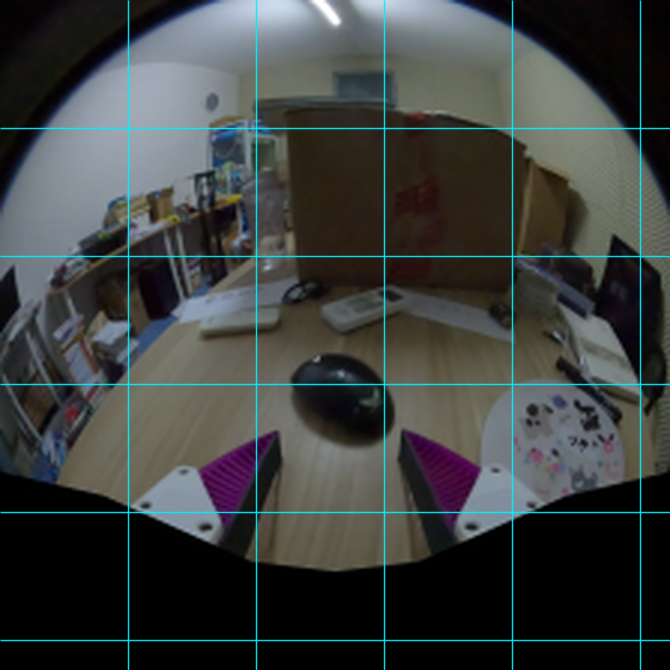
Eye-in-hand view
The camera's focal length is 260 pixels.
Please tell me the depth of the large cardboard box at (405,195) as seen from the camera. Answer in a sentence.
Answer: The camera is separated from the large cardboard box at (405,195) by 0.356 meters.
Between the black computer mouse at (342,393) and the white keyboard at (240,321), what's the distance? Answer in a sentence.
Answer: As the crow flies, the black computer mouse at (342,393) to the white keyboard at (240,321) is 0.203 meters.
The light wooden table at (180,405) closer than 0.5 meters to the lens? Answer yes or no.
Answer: yes
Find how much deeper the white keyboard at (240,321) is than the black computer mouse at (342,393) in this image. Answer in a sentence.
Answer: The front-to-back separation from the black computer mouse at (342,393) back to the white keyboard at (240,321) is 0.133 meters.
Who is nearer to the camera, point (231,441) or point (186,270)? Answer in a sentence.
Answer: Between point (186,270) and point (231,441), the nearer to the camera turns out to be point (231,441).
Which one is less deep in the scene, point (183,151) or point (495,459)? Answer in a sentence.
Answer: Looking at point (183,151) and point (495,459), the camera sits closer to point (495,459).
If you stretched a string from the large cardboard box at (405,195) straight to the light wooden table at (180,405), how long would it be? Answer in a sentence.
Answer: The vector from the large cardboard box at (405,195) to the light wooden table at (180,405) has a length of 0.416 meters.
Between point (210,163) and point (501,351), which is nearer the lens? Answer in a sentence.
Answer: Of the two, point (501,351) and point (210,163), the one nearest the camera is point (501,351).
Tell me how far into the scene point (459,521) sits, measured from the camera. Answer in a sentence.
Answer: From the viewpoint of this photo, point (459,521) is 0.064 meters away.
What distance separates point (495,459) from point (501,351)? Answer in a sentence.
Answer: Point (495,459) and point (501,351) are 0.170 meters apart.
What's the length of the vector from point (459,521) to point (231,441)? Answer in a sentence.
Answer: The distance separating point (459,521) and point (231,441) is roughly 0.197 meters.
